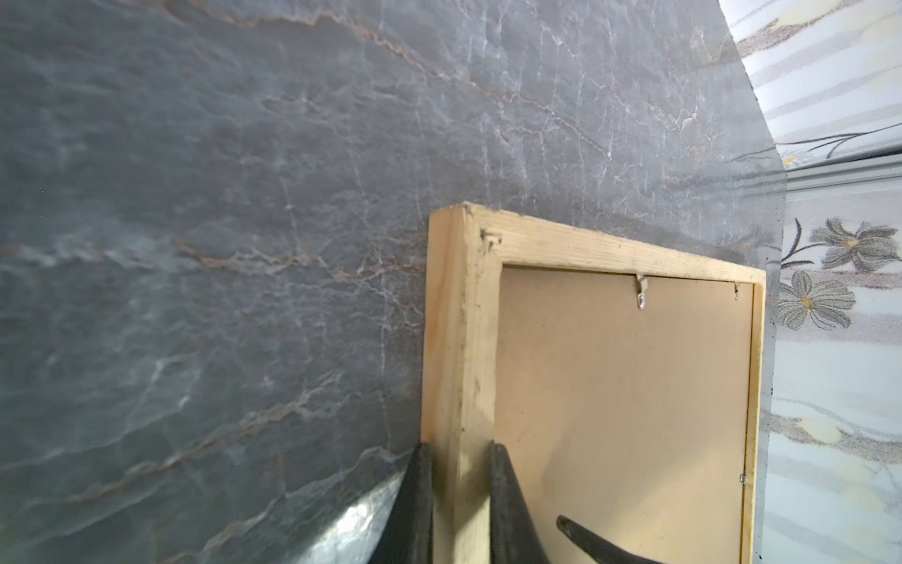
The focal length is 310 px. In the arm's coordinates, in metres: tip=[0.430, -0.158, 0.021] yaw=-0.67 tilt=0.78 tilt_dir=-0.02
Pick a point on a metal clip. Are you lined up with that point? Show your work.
Metal clip: at (643, 286)
Where the gripper would land if lowered vertically: (459, 460)
Error right in the image ≈ 0.126 m
Error up in the image ≈ 0.044 m
Image right, in the arm's axes = (cos(yaw), sin(yaw)) = (cos(-0.67), sin(-0.67)) = (0.784, -0.621)
Image up, in the arm's axes = (-sin(yaw), cos(yaw)) = (0.621, 0.784)
Move = error right · image right + error up · image up = 0.126 · (0.784, -0.621) + 0.044 · (0.621, 0.784) = (0.126, -0.044) m
Goal = tip + move = (0.430, -0.158) + (0.126, -0.044) = (0.556, -0.202) m
Distance to move = √(0.126² + (-0.044)²) = 0.133 m
Lined up (within 0.02 m)? 0.133 ≥ 0.02, so no
